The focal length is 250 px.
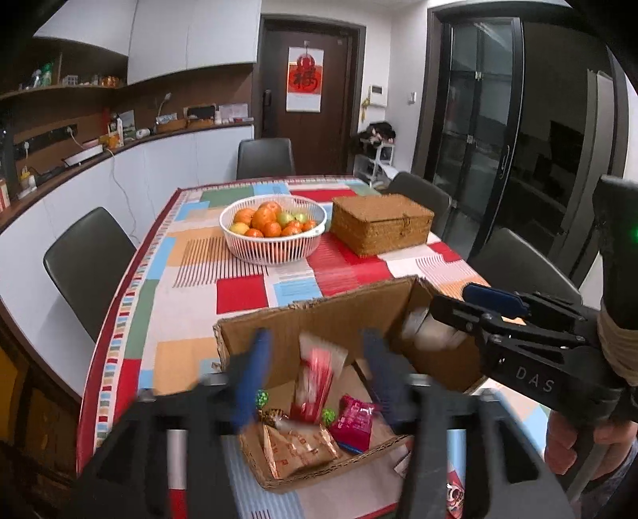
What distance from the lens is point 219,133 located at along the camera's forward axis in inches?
60.14

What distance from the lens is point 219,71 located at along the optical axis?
1394 mm

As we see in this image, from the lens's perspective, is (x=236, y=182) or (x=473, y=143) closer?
(x=236, y=182)

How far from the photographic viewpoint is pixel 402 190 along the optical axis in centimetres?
93.2

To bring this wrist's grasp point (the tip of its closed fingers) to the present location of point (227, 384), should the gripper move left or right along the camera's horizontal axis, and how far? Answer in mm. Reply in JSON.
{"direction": "left", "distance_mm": 31}

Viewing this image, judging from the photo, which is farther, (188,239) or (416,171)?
(416,171)

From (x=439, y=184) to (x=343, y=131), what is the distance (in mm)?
1107

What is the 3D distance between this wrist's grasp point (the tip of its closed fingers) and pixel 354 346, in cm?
19.6

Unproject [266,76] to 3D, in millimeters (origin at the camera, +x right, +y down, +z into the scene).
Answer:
(-455, -1782, 1683)

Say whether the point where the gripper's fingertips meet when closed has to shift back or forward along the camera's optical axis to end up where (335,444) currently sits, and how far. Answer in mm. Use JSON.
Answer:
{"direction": "forward", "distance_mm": 89}

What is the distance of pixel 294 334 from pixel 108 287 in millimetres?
732

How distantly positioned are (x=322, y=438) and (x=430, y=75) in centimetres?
217.5

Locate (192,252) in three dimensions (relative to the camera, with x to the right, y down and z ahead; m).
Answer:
(-0.307, -0.047, 0.554)

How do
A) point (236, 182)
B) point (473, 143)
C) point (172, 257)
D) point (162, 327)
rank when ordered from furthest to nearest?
point (473, 143), point (236, 182), point (172, 257), point (162, 327)

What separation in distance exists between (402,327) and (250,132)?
182.0cm

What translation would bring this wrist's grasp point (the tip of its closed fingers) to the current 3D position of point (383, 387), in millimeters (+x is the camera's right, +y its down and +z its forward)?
(25, 8, -49)

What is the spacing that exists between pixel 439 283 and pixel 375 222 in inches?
8.07

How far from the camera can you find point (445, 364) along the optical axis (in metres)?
0.25

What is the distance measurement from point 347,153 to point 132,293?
7.598 feet

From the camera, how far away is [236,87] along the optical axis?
1540 millimetres

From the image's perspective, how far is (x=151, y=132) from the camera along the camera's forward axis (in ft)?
4.75

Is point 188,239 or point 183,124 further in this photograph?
point 183,124

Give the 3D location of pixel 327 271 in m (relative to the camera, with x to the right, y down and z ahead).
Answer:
(0.024, -0.001, 0.524)

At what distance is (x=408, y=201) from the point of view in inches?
26.36

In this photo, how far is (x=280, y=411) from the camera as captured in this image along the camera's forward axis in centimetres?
26.2

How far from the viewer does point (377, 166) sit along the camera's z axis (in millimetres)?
2018

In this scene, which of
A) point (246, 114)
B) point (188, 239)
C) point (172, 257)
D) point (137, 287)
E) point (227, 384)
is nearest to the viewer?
point (227, 384)
